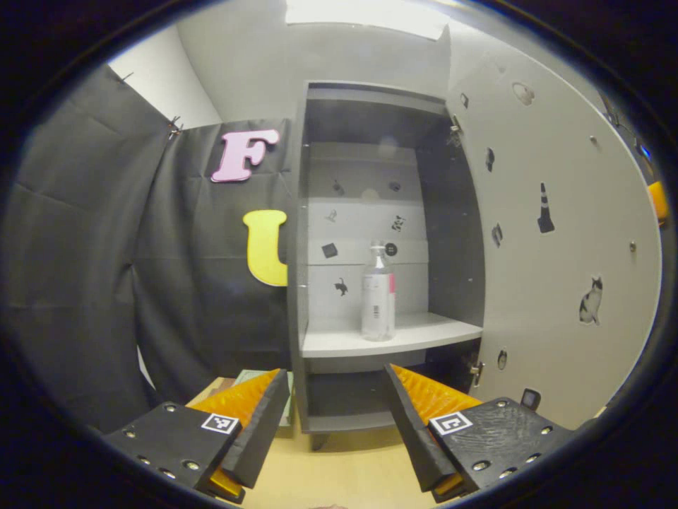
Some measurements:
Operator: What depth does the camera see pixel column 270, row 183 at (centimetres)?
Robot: Around 90.7 centimetres.
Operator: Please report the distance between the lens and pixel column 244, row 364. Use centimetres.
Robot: It's roughly 78.6 centimetres from the lens.
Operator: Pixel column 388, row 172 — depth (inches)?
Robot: 28.3 inches from the camera.
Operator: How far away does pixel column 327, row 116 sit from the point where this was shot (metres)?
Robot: It's 0.520 metres away.
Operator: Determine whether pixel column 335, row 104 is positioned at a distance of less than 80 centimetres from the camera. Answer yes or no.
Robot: Yes.
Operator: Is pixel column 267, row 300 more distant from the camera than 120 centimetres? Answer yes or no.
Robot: No.
